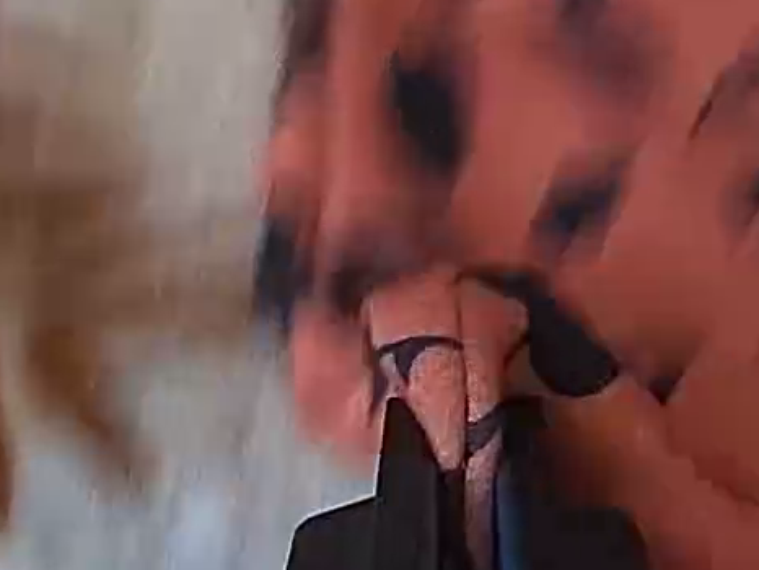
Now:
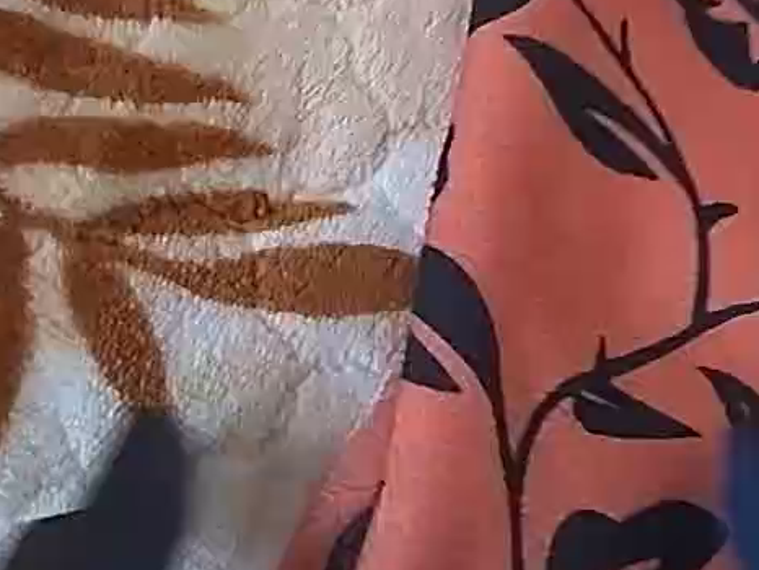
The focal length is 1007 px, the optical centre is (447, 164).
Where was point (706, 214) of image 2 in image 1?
moved
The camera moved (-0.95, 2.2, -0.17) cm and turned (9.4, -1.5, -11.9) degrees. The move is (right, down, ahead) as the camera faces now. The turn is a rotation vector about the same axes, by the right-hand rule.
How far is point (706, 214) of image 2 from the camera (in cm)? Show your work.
Same point in image 1: it moved, so can't triangulate
Depth ≈ 14.6 cm
